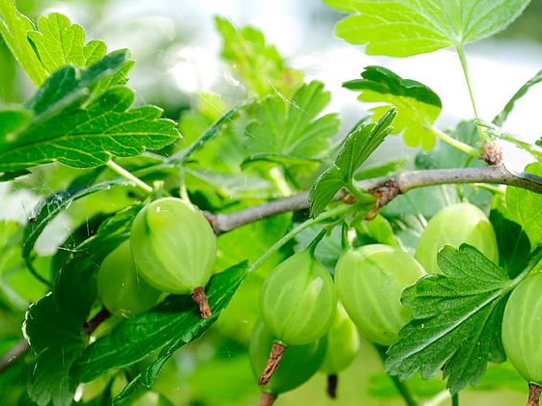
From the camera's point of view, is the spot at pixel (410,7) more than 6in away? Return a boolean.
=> True
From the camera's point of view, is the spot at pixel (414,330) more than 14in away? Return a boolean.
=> False
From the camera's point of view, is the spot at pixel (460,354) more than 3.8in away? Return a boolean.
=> True
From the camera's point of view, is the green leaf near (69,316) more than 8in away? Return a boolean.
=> True
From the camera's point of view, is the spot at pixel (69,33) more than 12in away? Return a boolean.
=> False
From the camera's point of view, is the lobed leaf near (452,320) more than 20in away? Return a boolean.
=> False
